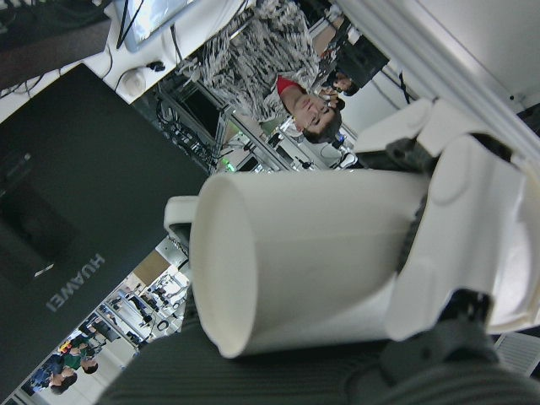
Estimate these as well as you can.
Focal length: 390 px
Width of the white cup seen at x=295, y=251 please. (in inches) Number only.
2.8

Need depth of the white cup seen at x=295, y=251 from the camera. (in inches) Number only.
4.2

